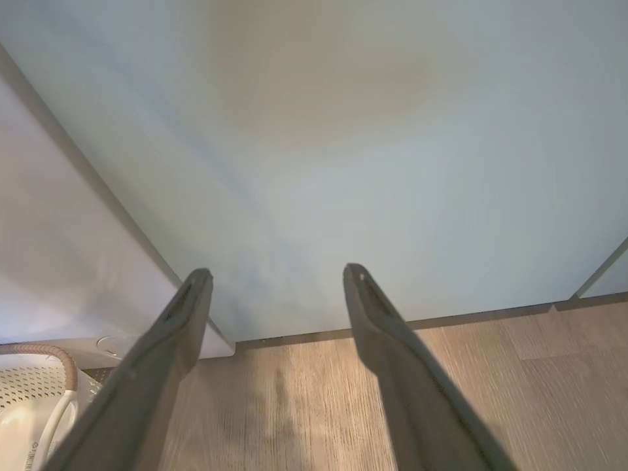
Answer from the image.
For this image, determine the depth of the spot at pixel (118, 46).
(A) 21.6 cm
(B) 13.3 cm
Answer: (B)
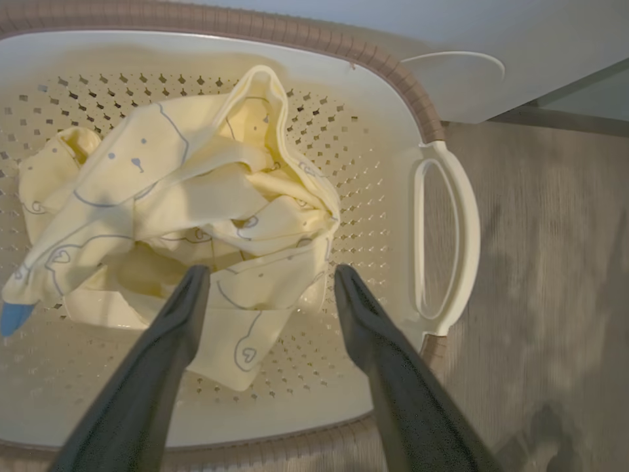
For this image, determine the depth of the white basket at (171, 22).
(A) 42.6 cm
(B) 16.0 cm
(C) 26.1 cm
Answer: (B)
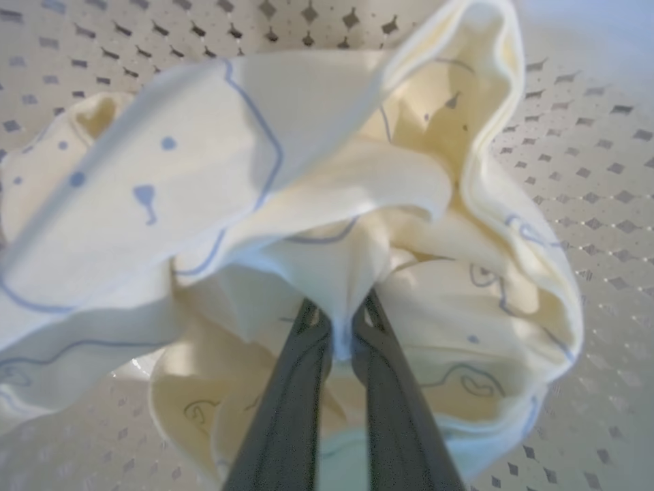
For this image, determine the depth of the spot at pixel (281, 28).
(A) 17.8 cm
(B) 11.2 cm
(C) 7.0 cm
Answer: (B)
